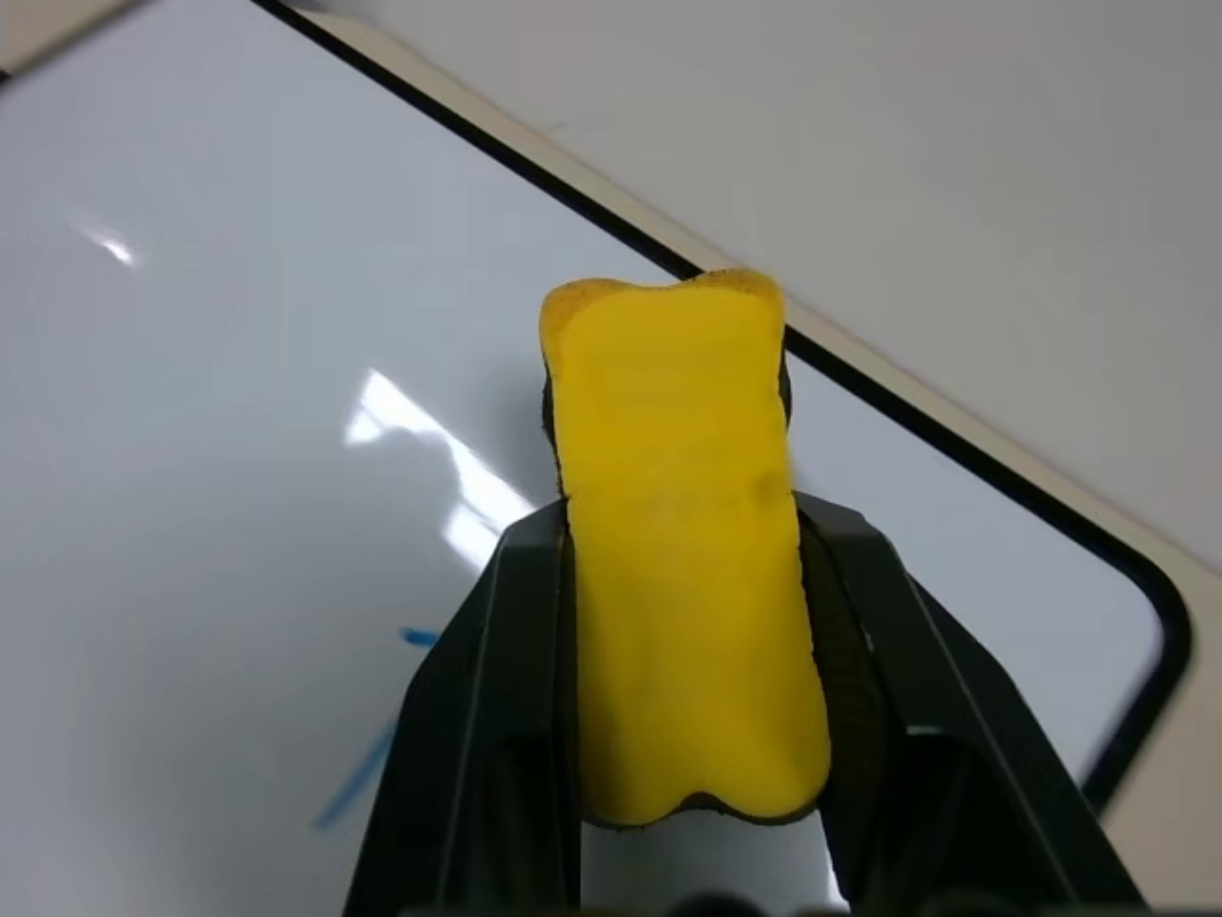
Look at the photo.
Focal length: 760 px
[request] Would the eraser go between two walls 0.04 meters apart?
[reply] Yes
[request] Please tell me how long the eraser is. (in metres) No need to be exact.
[reply] 0.06
